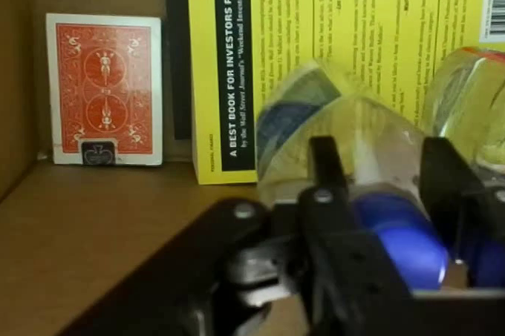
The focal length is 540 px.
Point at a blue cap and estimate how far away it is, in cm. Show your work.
Pixel: (390, 216)
Edge pixels: (374, 193), (440, 282)
Span in pixels = √((440 − 374)² + (282 − 193)²) = 111 px
Actual span ≈ 3.0 cm
Distance = focal length × actual span / span in pixels = 540 × 3.0 / 111 = 14.6 cm
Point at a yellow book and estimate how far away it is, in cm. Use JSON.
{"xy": [370, 6], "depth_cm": 30.9}
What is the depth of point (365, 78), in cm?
31.9
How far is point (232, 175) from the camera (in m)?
0.32
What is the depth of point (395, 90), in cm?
32.4
